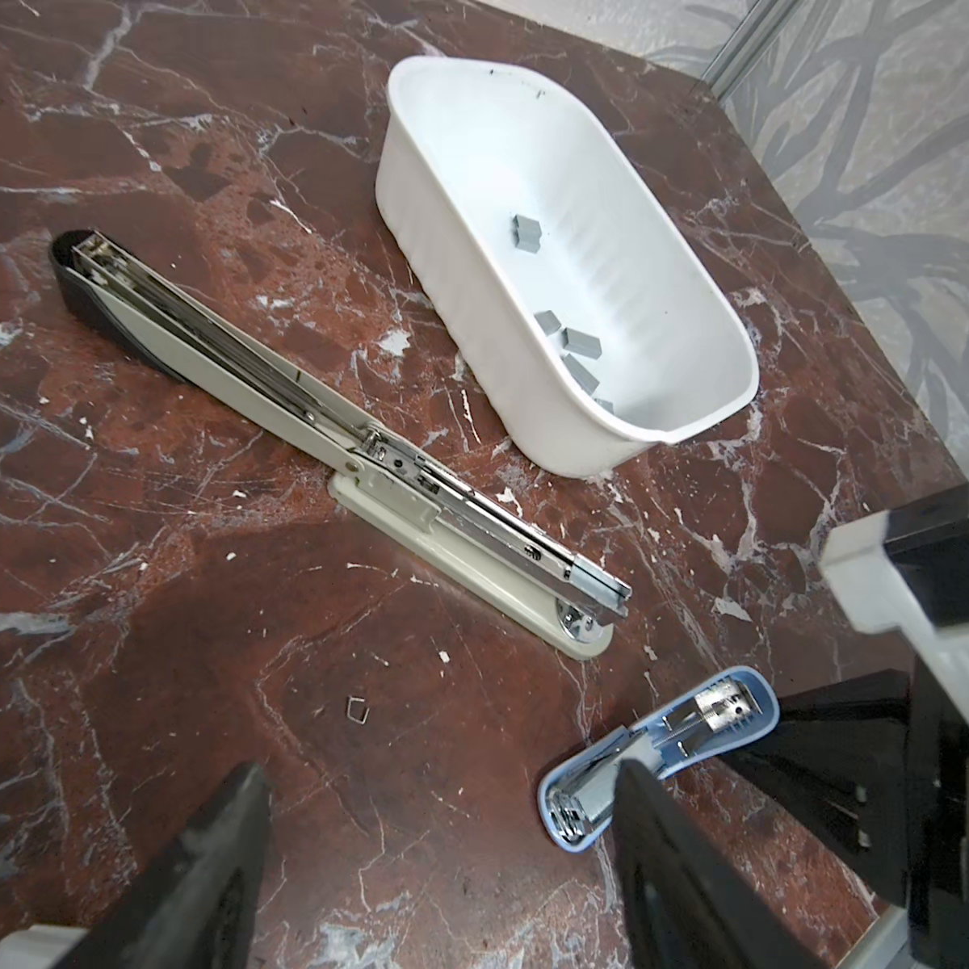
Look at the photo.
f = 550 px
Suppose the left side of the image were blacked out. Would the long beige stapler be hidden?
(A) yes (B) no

A

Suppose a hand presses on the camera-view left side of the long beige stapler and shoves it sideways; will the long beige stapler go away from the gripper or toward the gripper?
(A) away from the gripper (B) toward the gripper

B

